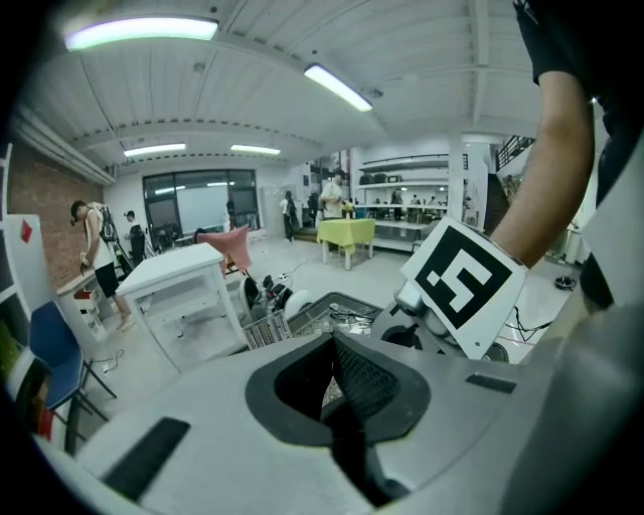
Q1. Say the depth of point 323,226. Roughly is fine.
A1. 242 cm

Q2. distance from camera to point 295,143? Roughly is fine.
A2. 329 cm

Q3. Estimate how far from the lens the white table at 186,278 is. Roughly is fine.
A3. 60 cm

